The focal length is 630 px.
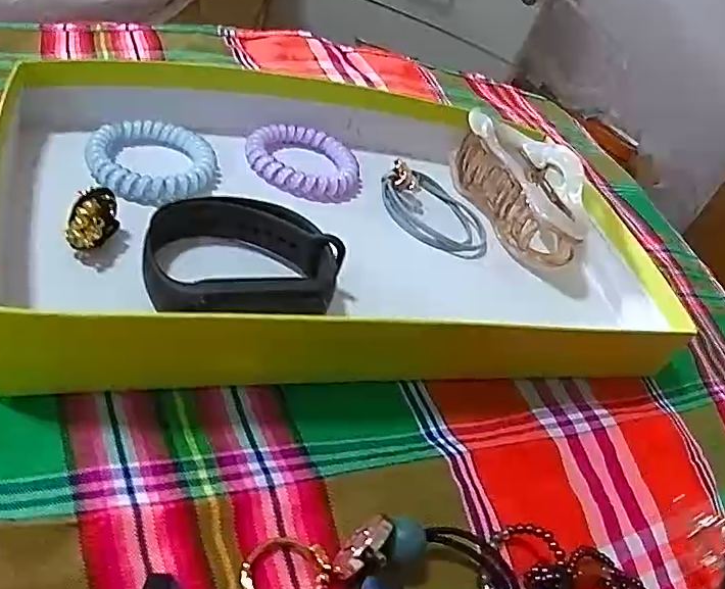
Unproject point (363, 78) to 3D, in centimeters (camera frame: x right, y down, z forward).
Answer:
(0.4, -13.5, 37.5)

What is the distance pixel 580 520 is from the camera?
0.196 metres

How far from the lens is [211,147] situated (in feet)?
0.870

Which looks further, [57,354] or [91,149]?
[91,149]

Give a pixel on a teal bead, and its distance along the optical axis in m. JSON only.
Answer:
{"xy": [406, 538], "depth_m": 0.150}

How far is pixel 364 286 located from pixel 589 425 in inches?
4.04

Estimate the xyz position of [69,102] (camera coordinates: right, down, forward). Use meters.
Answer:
(-0.118, -0.087, 0.237)

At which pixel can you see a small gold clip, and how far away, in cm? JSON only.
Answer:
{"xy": [90, 219], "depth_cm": 18.7}

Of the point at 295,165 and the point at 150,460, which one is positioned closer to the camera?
the point at 150,460

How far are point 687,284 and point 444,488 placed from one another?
0.894ft

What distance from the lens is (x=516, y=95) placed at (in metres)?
0.478

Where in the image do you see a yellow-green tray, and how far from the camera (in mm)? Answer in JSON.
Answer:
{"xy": [330, 359], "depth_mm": 182}

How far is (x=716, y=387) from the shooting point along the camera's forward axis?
0.298 metres

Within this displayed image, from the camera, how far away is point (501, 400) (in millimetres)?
222

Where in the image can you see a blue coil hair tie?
(153, 160)

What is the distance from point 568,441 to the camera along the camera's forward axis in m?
0.220

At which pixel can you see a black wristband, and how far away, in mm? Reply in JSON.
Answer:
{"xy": [243, 257], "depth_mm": 218}

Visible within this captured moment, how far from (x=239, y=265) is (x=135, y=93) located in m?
0.101

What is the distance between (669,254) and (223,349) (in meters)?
0.325

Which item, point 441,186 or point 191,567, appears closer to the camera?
point 191,567

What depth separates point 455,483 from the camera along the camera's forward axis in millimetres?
181

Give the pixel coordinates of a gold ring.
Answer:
(284,579)

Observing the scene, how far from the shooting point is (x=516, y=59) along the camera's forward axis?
899mm
